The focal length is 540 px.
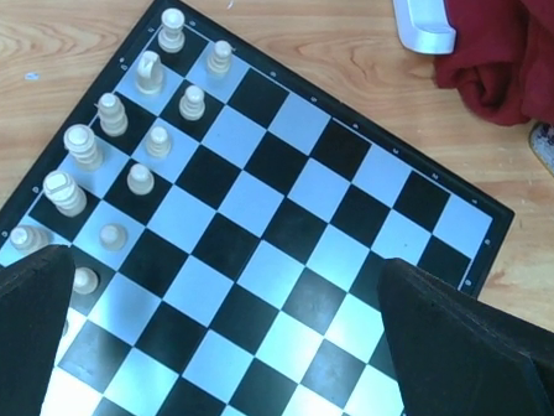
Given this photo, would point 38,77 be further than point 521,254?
No

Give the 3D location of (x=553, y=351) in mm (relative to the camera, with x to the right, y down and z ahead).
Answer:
(42, 22, 86)

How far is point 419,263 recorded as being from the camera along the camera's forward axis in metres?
0.354

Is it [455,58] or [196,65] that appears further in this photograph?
[455,58]

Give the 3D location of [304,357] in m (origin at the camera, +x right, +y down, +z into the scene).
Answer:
(0.016, 0.090, 0.326)

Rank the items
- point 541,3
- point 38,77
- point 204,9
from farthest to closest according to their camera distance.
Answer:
point 204,9, point 38,77, point 541,3

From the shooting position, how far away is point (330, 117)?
359 millimetres

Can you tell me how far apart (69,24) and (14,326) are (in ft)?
0.963

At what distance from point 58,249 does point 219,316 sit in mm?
191

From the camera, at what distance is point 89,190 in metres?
0.313

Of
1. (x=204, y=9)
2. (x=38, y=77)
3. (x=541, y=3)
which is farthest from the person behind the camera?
(x=204, y=9)

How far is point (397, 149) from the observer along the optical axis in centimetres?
36.6

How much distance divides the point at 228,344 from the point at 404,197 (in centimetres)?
14.9

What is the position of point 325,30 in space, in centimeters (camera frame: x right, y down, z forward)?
(3.4, -12.8, 38.8)

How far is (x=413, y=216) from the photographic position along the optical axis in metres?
0.359

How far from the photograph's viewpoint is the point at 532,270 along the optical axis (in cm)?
39.1

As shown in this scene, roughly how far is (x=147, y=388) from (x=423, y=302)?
0.229 meters

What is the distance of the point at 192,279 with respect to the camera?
1.046 ft

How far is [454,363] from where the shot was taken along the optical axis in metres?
0.102

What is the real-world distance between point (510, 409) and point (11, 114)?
330 millimetres

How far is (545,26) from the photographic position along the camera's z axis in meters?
0.303

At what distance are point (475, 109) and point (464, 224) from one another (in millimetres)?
86
